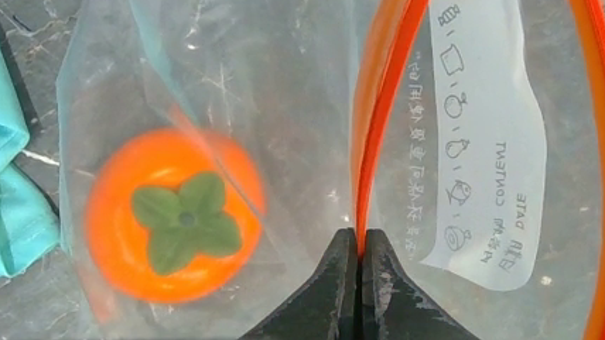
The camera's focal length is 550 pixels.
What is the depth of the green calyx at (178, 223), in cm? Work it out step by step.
True span ≈ 3.6 cm
Endpoints: (150, 232), (223, 210)
Span in the image = √((223 - 150)² + (232 - 210)²) = 76 px
Distance = focal length × true span / span in the image = 550 × 3.6 / 76 = 26.1 cm
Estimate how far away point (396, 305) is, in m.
0.093
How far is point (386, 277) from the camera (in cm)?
10.7
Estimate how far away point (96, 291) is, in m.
0.296
